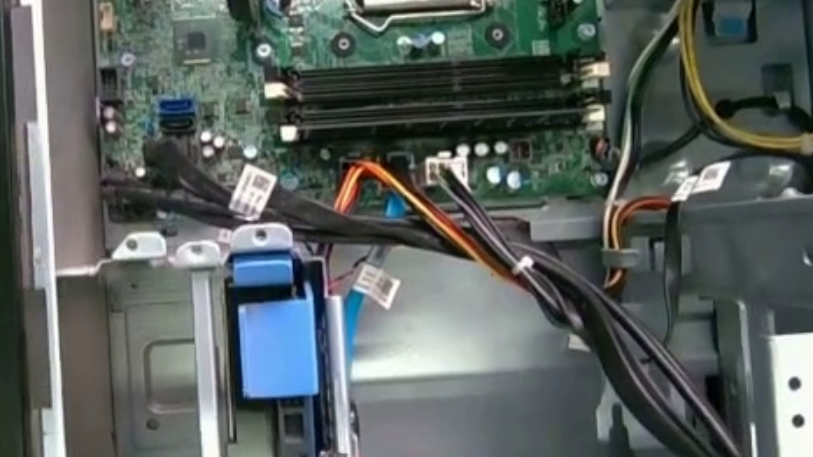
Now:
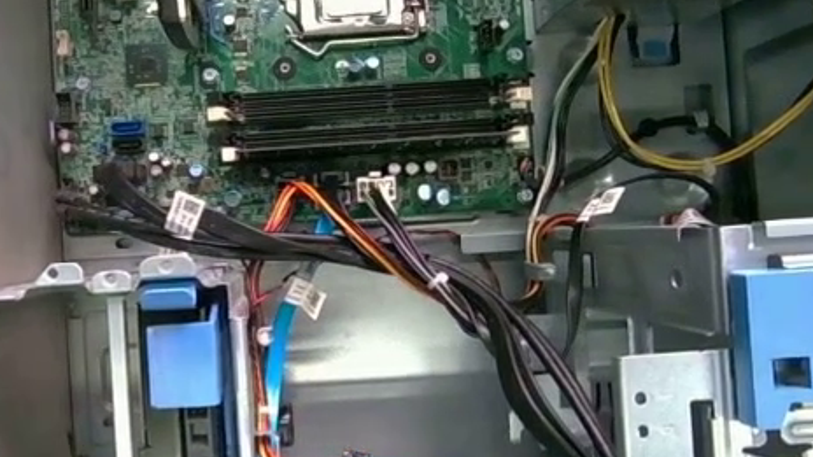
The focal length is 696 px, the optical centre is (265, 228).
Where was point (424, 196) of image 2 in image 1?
[494, 180]
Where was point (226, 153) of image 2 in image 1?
[286, 131]
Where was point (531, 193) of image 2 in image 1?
[606, 176]
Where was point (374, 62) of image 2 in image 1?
[438, 38]
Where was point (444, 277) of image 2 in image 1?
[529, 261]
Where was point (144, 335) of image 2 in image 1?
[234, 314]
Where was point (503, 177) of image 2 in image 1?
[575, 160]
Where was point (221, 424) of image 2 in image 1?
[319, 416]
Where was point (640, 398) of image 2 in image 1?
[794, 383]
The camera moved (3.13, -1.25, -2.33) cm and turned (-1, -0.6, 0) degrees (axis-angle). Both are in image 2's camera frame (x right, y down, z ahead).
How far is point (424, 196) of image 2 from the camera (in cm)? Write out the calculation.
Same point in image 1: (494, 180)
Lens distortion: small
Corrected for the turn = (494, 180) rotated by (1, 0.6, 0) degrees = (502, 168)
Shift in x = 502 - 424 = 78 px
Pixels from centre = 502 - 265 = 237 px
Depth = (focal length * move right - pixels from centre * move ahead) / shift = (696 * 3.13 - 237 * (-2.33)) / 78 = (2178.48 - (-552.21)) / 78 = 2730.69 / 78 = 35.0 cm
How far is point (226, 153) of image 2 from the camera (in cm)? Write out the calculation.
Same point in image 1: (286, 131)
Lens distortion: small
Corrected for the turn = (286, 131) rotated by (1, 0.6, 0) degrees = (293, 119)
Shift in x = 293 - 226 = 67 px
Pixels from centre = 293 - 265 = 28 px
Depth = (focal length * move right - pixels from centre * move ahead) / shift = (696 * 3.13 - 28 * (-2.33)) / 67 = (2178.48 - (-65.24)) / 67 = 2243.72 / 67 = 33.5 cm
